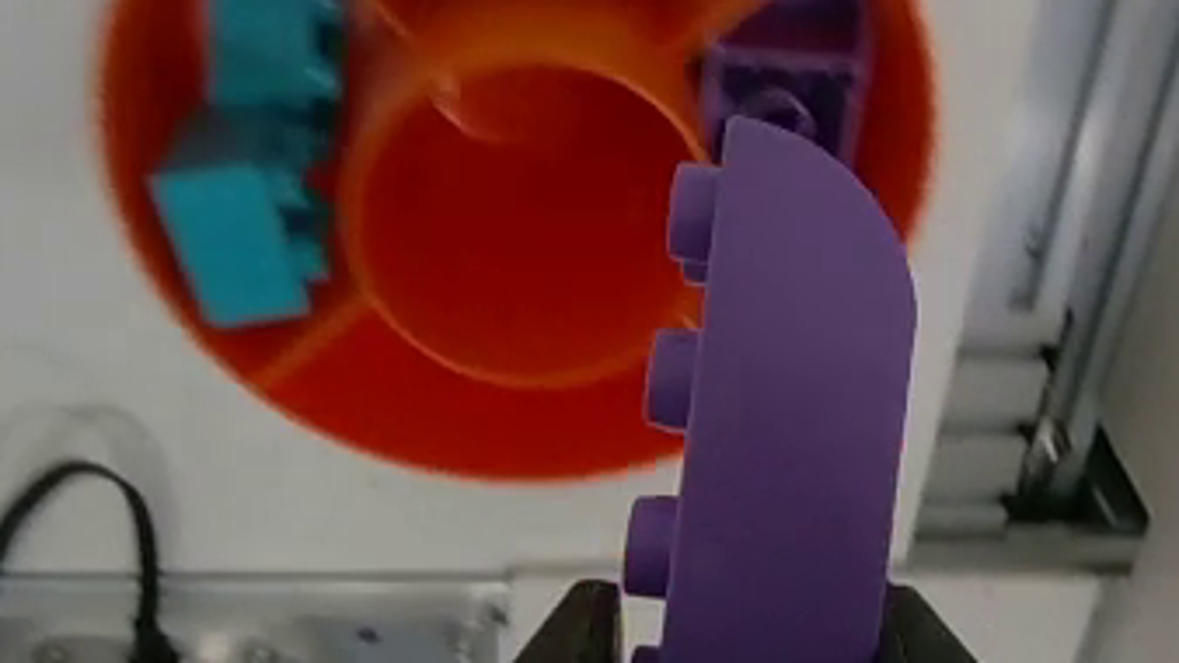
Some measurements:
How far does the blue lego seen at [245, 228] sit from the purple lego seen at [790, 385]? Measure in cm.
16.0 centimeters
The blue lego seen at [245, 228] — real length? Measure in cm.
4.0 centimeters
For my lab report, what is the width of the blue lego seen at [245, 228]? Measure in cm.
2.7 centimeters
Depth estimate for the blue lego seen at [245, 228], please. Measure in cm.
24.7 centimeters
